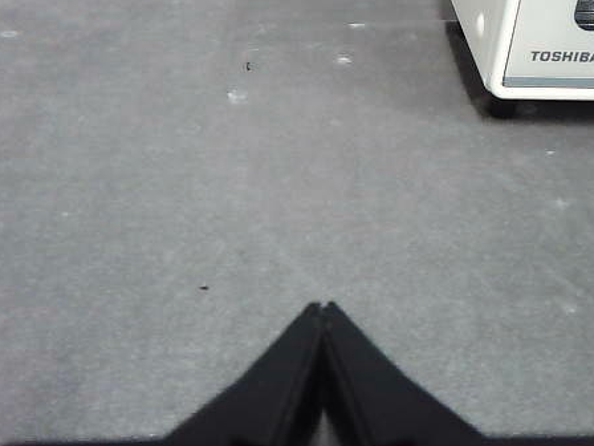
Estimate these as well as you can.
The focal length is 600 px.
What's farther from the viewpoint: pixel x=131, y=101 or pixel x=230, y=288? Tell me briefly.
It's pixel x=131, y=101.
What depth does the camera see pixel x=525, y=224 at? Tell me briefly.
That's 12.4 inches.
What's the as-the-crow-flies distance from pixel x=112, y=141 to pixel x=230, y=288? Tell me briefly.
I'd say 6.2 inches.
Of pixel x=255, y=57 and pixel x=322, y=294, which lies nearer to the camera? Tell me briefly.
That would be pixel x=322, y=294.
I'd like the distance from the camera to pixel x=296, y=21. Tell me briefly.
That's 21.5 inches.
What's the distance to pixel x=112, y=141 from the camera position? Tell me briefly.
That's 15.1 inches.
